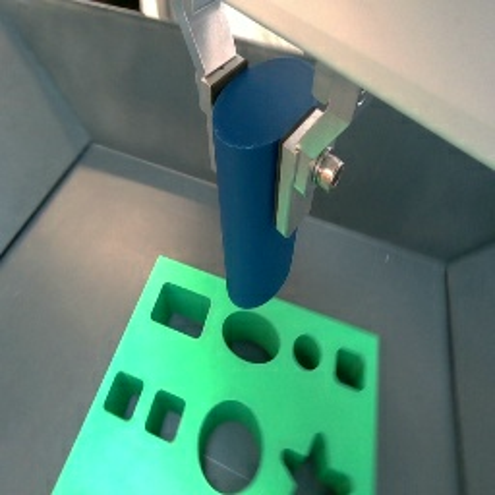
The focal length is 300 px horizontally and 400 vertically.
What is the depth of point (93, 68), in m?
0.40
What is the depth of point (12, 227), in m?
0.39
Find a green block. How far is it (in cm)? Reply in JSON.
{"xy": [184, 354], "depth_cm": 27.2}
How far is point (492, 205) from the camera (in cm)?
32.9
